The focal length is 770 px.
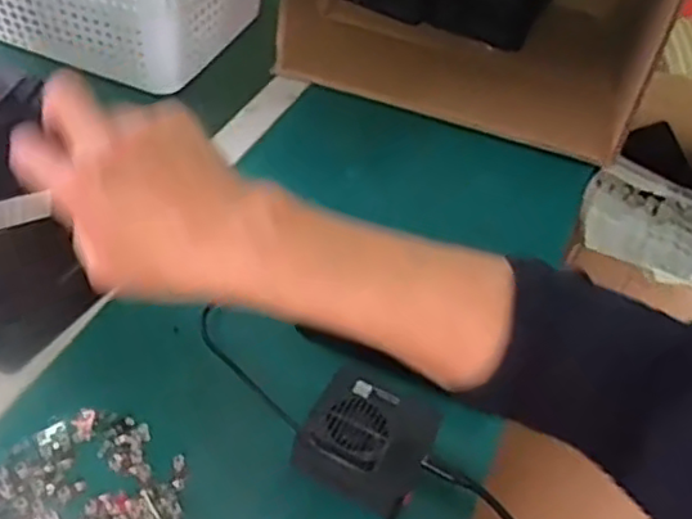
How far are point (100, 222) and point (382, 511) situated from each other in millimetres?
262

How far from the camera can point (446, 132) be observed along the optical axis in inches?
30.71

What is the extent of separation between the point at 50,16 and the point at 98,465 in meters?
0.48

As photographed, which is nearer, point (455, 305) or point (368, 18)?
point (455, 305)

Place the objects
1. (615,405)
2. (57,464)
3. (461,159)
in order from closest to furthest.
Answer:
(615,405) → (57,464) → (461,159)

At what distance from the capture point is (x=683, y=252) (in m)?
1.20

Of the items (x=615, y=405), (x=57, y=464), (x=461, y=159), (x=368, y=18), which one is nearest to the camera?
(x=615, y=405)

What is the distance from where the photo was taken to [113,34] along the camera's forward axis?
2.413ft

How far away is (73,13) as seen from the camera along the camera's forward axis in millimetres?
735

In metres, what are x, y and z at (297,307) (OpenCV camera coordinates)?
(-0.022, 0.021, 0.344)

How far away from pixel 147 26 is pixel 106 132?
0.40 m

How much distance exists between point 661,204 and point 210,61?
77.7 cm

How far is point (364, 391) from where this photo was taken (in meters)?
0.51

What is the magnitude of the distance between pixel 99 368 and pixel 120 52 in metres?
0.36

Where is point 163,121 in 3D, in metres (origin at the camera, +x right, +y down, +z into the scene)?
(-0.087, -0.066, 0.360)

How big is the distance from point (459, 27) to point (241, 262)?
0.65 meters

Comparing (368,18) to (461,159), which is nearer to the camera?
(461,159)

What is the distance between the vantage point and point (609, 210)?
47.40 inches

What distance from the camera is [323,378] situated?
52.6 centimetres

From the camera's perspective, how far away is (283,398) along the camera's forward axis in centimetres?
52.2

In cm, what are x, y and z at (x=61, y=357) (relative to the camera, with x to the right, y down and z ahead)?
(-19.9, 6.8, 52.7)

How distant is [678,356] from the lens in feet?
1.12
